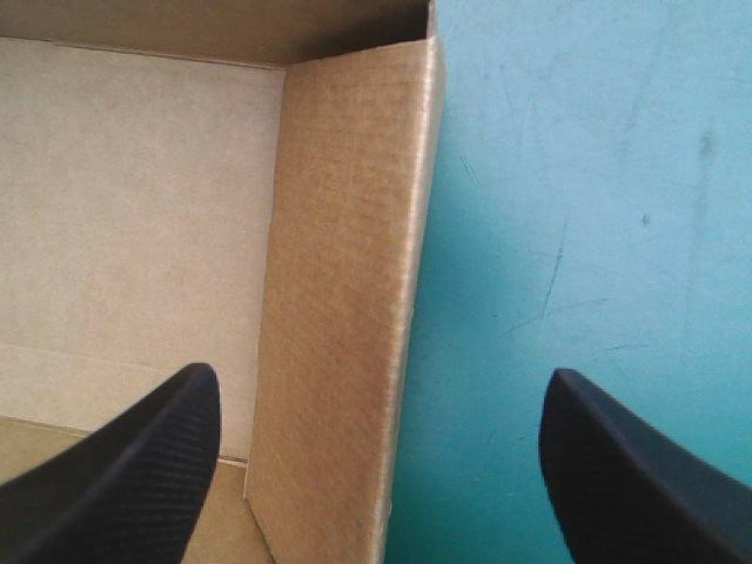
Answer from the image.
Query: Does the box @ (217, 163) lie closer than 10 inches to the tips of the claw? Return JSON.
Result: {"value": true}
